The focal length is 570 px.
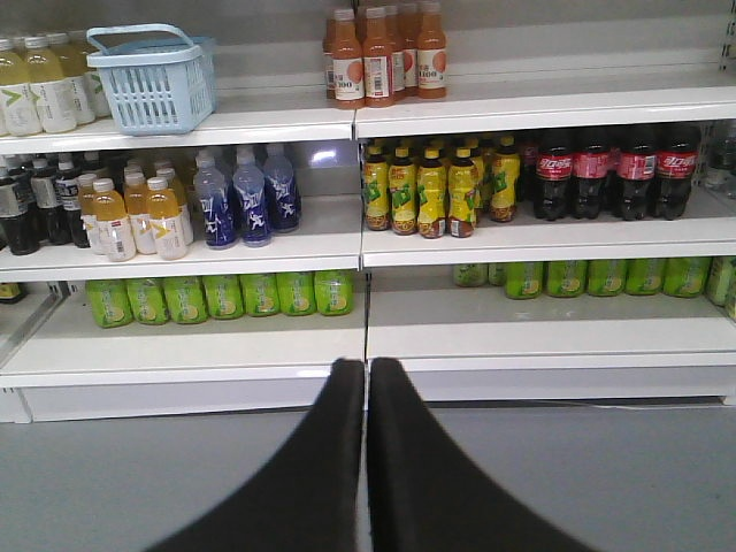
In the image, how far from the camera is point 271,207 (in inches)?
54.33

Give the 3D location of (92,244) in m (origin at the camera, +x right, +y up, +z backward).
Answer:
(-0.634, 0.034, -1.336)

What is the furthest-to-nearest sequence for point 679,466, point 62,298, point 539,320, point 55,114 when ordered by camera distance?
point 62,298 → point 539,320 → point 679,466 → point 55,114

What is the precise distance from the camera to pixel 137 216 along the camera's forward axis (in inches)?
50.50

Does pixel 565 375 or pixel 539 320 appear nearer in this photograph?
pixel 565 375

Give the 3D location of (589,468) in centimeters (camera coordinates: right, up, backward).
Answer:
(48.3, -45.2, -123.3)

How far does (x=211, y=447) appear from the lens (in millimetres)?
1338

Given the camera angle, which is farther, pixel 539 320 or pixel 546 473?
pixel 539 320

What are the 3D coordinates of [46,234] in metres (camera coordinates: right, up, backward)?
(-0.786, 0.061, -1.418)

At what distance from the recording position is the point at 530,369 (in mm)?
1336

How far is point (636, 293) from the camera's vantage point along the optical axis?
4.972 feet

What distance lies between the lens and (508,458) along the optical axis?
1.266 meters

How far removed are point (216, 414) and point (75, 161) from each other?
70.0 cm

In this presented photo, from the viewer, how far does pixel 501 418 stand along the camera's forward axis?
1.375 m

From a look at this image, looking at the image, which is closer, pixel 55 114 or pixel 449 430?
pixel 55 114

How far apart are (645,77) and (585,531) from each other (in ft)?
3.321

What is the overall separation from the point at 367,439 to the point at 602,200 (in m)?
1.385

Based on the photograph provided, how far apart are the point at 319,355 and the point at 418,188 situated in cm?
46.7

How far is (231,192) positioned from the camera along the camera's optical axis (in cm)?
132.5

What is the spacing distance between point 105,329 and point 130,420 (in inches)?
10.03

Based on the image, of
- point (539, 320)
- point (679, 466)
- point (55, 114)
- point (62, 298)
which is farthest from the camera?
point (62, 298)

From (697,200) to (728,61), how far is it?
0.345m

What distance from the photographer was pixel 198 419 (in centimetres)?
142.8
